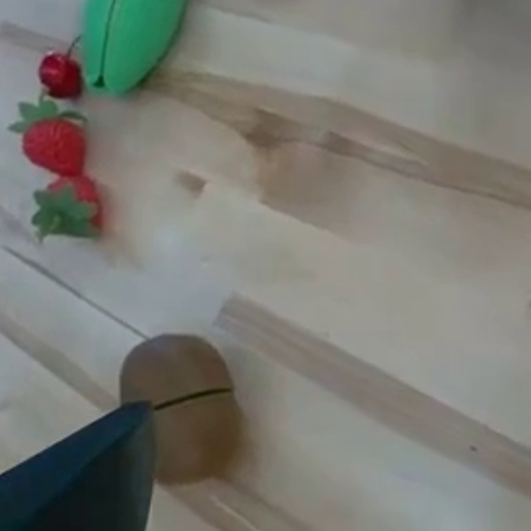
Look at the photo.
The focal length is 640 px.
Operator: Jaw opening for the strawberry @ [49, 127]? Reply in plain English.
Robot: Roughly 0.038 m.
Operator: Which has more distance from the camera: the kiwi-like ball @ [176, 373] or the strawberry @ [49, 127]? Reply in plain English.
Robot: The strawberry.
